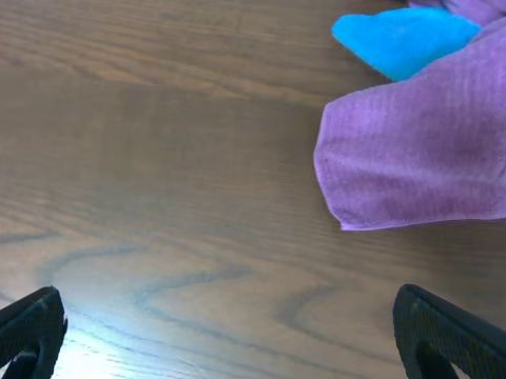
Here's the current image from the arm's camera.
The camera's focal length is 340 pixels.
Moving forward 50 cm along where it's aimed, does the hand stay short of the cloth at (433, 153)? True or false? false
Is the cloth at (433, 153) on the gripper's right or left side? right
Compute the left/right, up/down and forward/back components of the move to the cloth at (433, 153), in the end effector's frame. right 17.8 cm, then down 2.2 cm, then forward 20.5 cm
